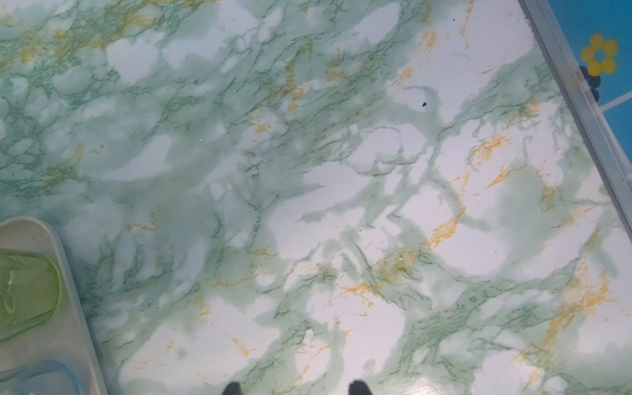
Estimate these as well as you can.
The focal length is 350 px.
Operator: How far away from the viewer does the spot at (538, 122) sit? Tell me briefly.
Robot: The camera is 0.282 metres from the spot at (538, 122).
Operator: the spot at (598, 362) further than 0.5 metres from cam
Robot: No.
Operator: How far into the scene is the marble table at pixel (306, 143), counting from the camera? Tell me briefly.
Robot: 0.281 metres.
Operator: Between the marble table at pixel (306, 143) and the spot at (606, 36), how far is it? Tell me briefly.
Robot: My estimate is 0.245 metres.
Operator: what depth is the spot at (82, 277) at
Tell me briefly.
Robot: That's 0.269 metres.
